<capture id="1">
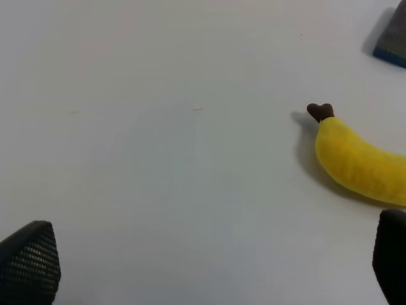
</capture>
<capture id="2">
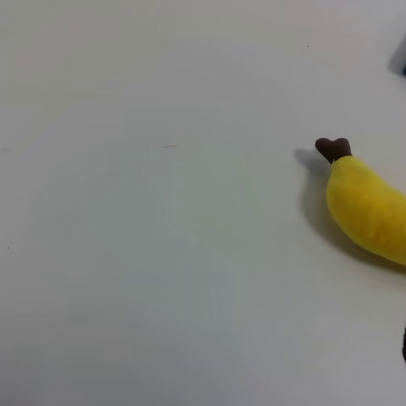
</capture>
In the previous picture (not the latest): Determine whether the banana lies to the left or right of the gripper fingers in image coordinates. right
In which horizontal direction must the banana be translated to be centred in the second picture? left
